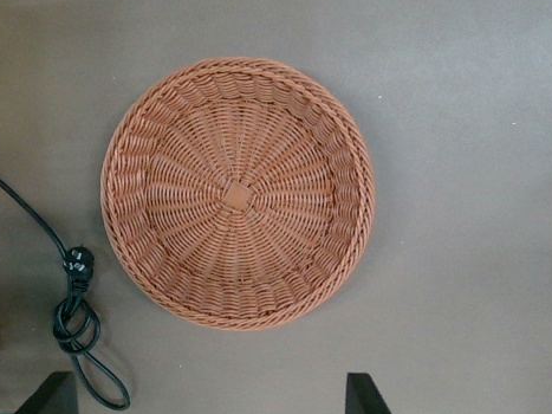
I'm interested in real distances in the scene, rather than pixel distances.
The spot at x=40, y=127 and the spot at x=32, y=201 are 0.091 m apart.
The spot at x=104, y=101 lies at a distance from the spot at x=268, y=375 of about 0.393 m.
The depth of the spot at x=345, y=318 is 0.567 m.
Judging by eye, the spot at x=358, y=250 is 0.492 m from the camera.
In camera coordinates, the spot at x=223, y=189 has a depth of 0.524 m.
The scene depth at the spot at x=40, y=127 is 0.529 m.
